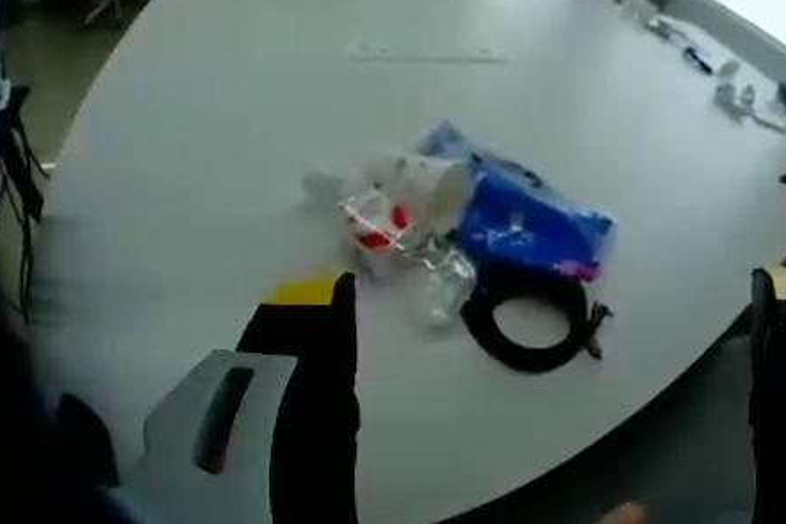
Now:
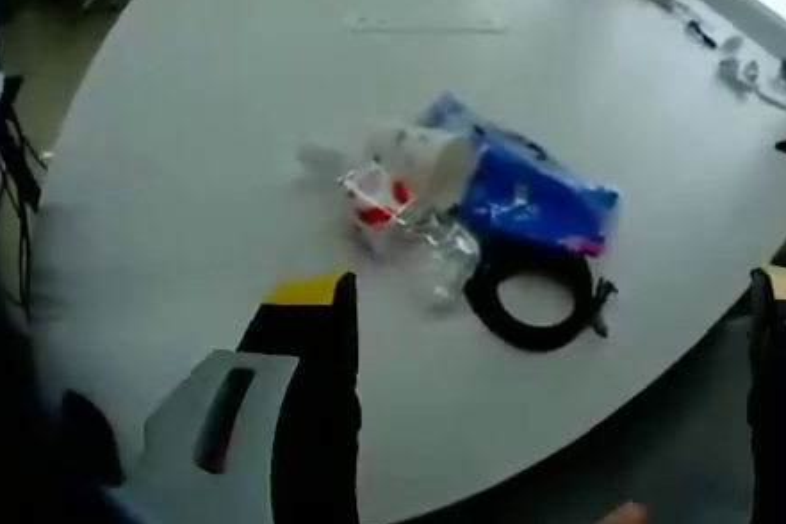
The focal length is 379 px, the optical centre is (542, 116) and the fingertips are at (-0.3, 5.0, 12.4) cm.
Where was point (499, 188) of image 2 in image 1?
[495, 214]
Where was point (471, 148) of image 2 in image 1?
[468, 176]
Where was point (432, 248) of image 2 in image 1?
[429, 272]
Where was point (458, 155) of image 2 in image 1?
[456, 182]
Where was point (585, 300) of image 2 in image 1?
[580, 323]
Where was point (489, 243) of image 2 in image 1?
[485, 268]
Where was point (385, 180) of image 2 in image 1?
[385, 206]
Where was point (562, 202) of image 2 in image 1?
[556, 228]
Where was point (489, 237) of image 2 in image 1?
[485, 262]
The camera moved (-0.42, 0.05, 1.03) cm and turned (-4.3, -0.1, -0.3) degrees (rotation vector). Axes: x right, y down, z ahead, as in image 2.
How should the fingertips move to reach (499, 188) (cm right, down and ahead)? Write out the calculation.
In image 1: (495, 214)
Lens distortion: small
With the camera's turn undone = (495, 214) rotated by (4.3, 0.1, 0.3) degrees = (496, 184)
Parallax in y = 184 − 188 = -4 px, too small to triangulate
Depth by eye ≈ 32.9 cm
Right of the camera = (x − centre x) × depth ÷ focal length = (499 − 542) × 32.9 ÷ 379 = -3.7 cm
Down from the camera = (y − centre y) × depth ÷ focal length = (188 − 116) × 32.9 ÷ 379 = 6.3 cm
From the fingertips = (right, down, depth) − fingertips = (-3.7, 6.3, 32.9) − (-0.3, 5.0, 12.4) = (-3.4, 1.3, 20.5) cm
If I closed now, would that point be between the fingertips? no
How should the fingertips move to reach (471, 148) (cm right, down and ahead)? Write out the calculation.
In image 1: (468, 176)
Lens distortion: small
With the camera's turn undone = (468, 176) rotated by (4.3, 0.1, 0.3) degrees = (469, 147)
Parallax in x = 469 − 471 = -2 px, too small to triangulate
Depth by eye ≈ 32.9 cm
Right of the camera = (x − centre x) × depth ÷ focal length = (471 − 542) × 32.9 ÷ 379 = -6.2 cm
Down from the camera = (y − centre y) × depth ÷ focal length = (148 − 116) × 32.9 ÷ 379 = 2.8 cm
From the fingertips = (right, down, depth) − fingertips = (-6.2, 2.8, 32.9) − (-0.3, 5.0, 12.4) = (-5.9, -2.2, 20.5) cm
If I closed now, would that point be between the fingertips? no
